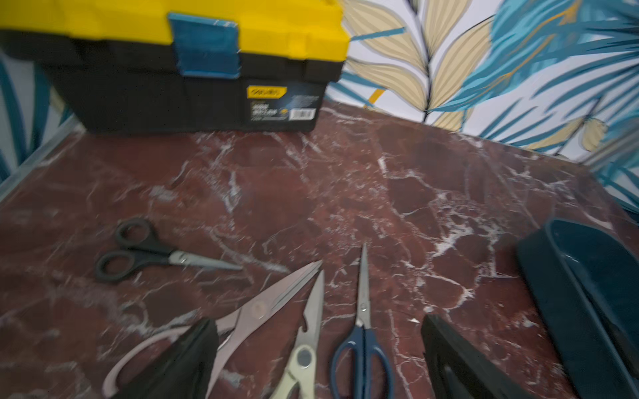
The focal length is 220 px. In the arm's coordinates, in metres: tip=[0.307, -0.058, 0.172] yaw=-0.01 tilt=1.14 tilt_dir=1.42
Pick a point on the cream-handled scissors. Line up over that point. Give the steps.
Cream-handled scissors: pixel (303, 360)
Going straight down, the gripper lands at: (272, 355)
Error right in the image ≈ 0.028 m
Error up in the image ≈ -0.005 m
Image right, in the arm's axes = (cos(yaw), sin(yaw)) = (cos(-0.01), sin(-0.01)) = (1.000, -0.010)
Image up, in the arm's axes = (-sin(yaw), cos(yaw)) = (0.010, 1.000)
Move = error right · image right + error up · image up = 0.028 · (1.000, -0.010) + (-0.005) · (0.010, 1.000) = (0.028, -0.005) m
Target = tip + move = (0.307, -0.058) + (0.028, -0.005) = (0.335, -0.063) m
Distance to move = √(0.028² + (-0.005)²) = 0.028 m
Already lined up (within 0.02 m)? 0.028 ≥ 0.02, so no
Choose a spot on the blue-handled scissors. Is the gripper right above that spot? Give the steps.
Blue-handled scissors: pixel (360, 341)
Going straight down, the gripper lands at: (272, 355)
Error right in the image ≈ 0.089 m
Error up in the image ≈ 0.012 m
Image right, in the arm's axes = (cos(yaw), sin(yaw)) = (cos(-0.01), sin(-0.01)) = (1.000, -0.010)
Image up, in the arm's axes = (-sin(yaw), cos(yaw)) = (0.010, 1.000)
Move = error right · image right + error up · image up = 0.089 · (1.000, -0.010) + 0.012 · (0.010, 1.000) = (0.089, 0.011) m
Target = tip + move = (0.307, -0.058) + (0.089, 0.011) = (0.396, -0.047) m
Distance to move = √(0.089² + 0.011²) = 0.090 m
Lined up (within 0.02 m)? 0.090 ≥ 0.02, so no
